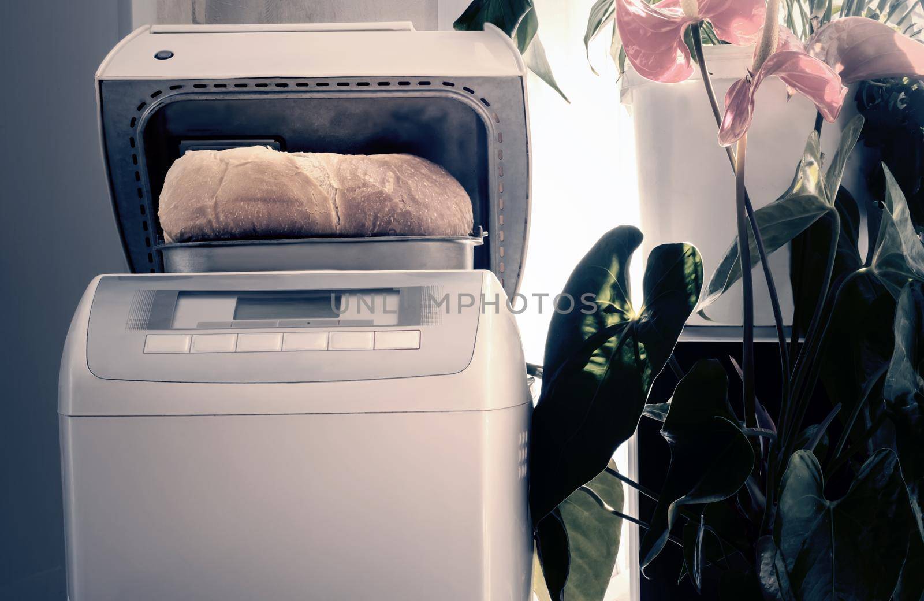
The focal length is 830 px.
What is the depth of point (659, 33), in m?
0.501
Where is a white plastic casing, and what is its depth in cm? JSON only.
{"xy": [300, 479], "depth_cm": 45.6}
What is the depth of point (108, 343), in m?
0.473
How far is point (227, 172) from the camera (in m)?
0.514
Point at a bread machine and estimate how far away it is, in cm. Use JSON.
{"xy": [304, 343], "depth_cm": 47.0}
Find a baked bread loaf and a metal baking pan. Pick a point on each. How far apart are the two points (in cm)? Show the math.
Baked bread loaf: pixel (308, 196), depth ≈ 51.5 cm
Metal baking pan: pixel (323, 254), depth ≈ 52.4 cm
Offset across the image ≈ 3.6 cm
Depth offset = 52.4 − 51.5 = 0.9 cm
Total distance = √(offset across the image² + depth offset²) = √(3.6² + 0.9²) = 3.7 cm
